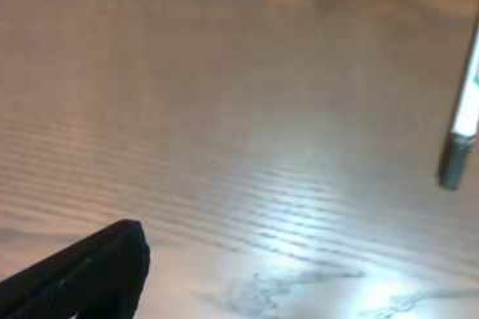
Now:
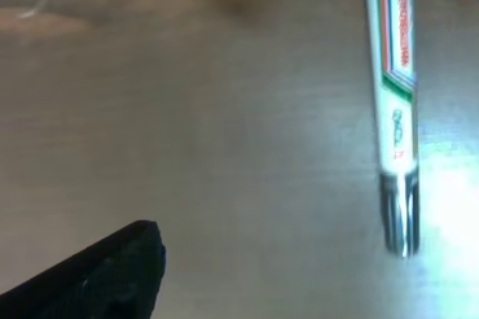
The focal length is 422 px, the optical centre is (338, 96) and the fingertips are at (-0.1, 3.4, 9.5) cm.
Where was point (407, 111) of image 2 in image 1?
out of view
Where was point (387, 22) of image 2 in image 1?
out of view
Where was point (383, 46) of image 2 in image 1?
out of view
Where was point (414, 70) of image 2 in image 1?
out of view
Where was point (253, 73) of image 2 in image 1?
[398, 58]
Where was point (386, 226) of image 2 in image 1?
[443, 166]
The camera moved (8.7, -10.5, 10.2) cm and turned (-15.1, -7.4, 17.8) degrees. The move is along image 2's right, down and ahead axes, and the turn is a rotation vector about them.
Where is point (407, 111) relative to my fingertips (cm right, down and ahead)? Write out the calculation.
Same point in image 1: out of view, so can't triangulate
Depth by eye ≈ 14.4 cm
Right of the camera = (x - centre x) · depth / focal length = (407 - 338) · 14.4 / 422 = 2.4 cm
Down from the camera = (y - centre y) · depth / focal length = (111 - 96) · 14.4 / 422 = 0.5 cm
Offset = (right, down, depth) - fingertips = (2.4, 0.5, 14.4) - (-0.1, 3.4, 9.5) = (2.5, -2.9, 4.9) cm
Would the fingertips close on that exact spot? no
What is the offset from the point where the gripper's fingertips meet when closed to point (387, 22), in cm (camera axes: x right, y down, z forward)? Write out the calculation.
Same point in image 1: out of view, so can't triangulate
Depth by eye ≈ 13.4 cm
Right of the camera = (x - centre x) · depth / focal length = (387 - 338) · 13.4 / 422 = 1.6 cm
Down from the camera = (y - centre y) · depth / focal length = (22 - 96) · 13.4 / 422 = -2.3 cm
Offset = (right, down, depth) - fingertips = (1.6, -2.3, 13.4) - (-0.1, 3.4, 9.5) = (1.7, -5.7, 3.9) cm
Would the fingertips close on that exact spot? no
